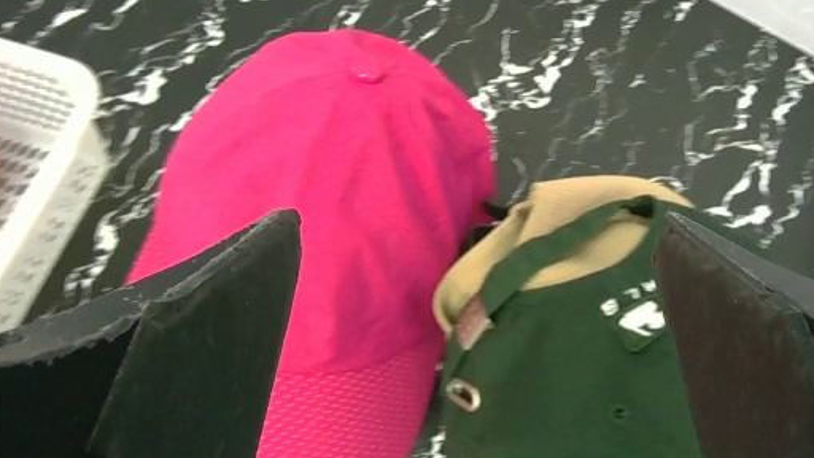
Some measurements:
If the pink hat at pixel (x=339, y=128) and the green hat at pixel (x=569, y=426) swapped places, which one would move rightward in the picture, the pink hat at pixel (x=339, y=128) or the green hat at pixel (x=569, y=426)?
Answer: The pink hat
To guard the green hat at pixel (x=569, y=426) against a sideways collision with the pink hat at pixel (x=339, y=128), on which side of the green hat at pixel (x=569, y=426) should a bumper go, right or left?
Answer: Left
